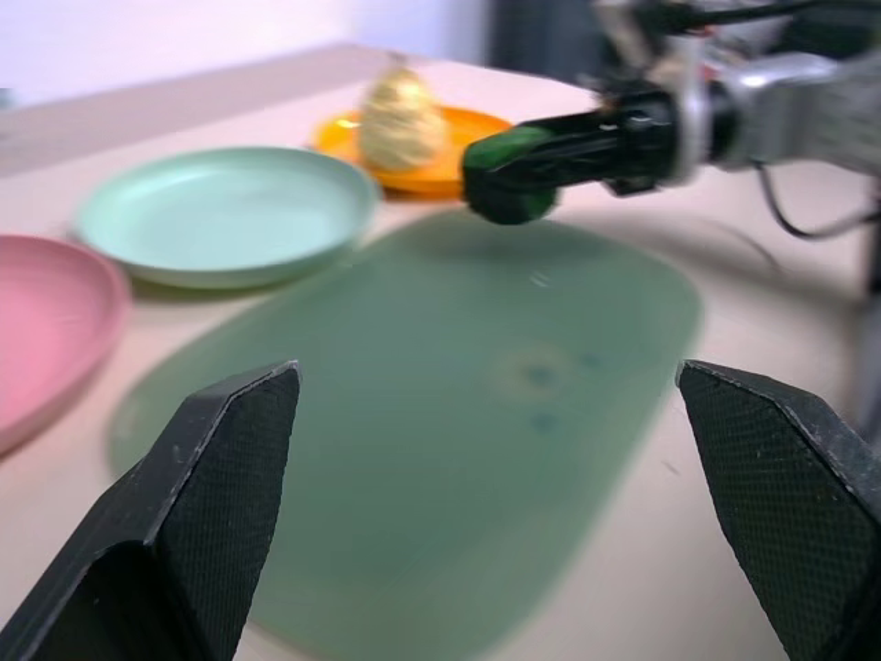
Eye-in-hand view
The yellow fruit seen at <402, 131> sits 40.2 centimetres from the camera.
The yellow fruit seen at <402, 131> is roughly 7.0 centimetres across.
